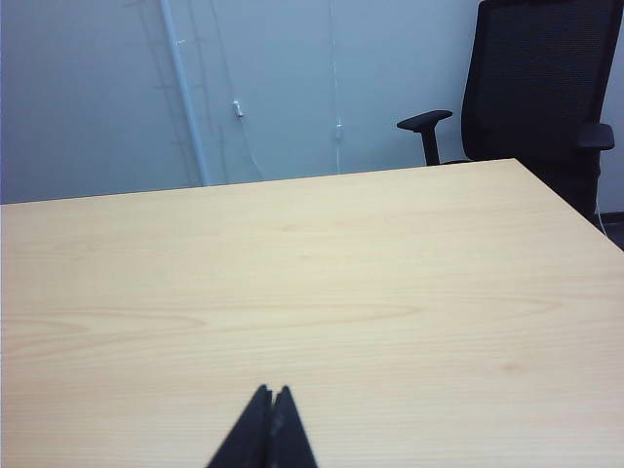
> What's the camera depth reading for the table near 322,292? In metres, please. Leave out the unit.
0.43
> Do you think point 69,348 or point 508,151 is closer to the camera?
point 69,348
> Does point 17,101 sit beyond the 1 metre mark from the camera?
Yes
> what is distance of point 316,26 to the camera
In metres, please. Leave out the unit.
1.69
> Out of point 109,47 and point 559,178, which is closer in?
point 559,178
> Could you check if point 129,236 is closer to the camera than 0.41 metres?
No
